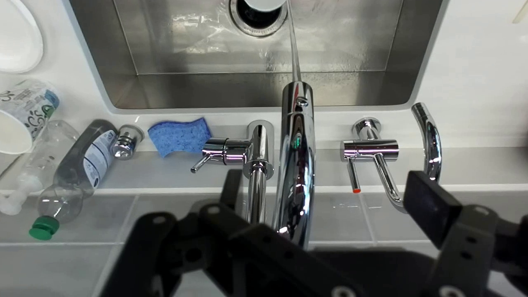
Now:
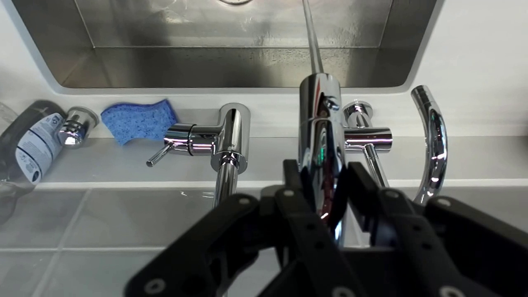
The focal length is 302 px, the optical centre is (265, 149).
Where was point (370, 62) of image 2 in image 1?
[377, 83]
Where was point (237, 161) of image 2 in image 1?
[265, 169]
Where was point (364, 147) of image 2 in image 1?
[374, 156]
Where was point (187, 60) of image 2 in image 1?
[217, 84]
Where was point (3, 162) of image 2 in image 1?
[73, 170]
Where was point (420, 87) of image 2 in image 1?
[419, 104]
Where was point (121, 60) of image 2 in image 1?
[161, 85]
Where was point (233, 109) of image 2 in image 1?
[260, 125]
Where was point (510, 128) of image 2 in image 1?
[508, 140]
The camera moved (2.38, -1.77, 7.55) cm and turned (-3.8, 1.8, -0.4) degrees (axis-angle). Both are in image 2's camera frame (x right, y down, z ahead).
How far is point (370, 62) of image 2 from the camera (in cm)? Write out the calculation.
Same point in image 1: (377, 83)
Lens distortion: small
Corrected for the turn = (377, 83) rotated by (3.8, -1.8, 0.4) degrees = (369, 63)
Shift in x = 369 − 370 = -1 px, too small to triangulate
Estimated depth ≈ 59.1 cm
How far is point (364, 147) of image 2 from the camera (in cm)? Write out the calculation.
Same point in image 1: (374, 156)
Lens distortion: small
Corrected for the turn = (374, 156) rotated by (3.8, -1.8, 0.4) degrees = (363, 137)
Shift in y = 137 − 147 = -10 px
Pixels from centre = 137 − 149 = -12 px
Depth = (focal length × move down − pixels from centre × move ahead) / shift = (302 × (-1.77) − (-12) × 7.55) / (-10) = (-534.54 − (-90.6)) / (-10) = -443.94 / (-10) = 44.4 cm
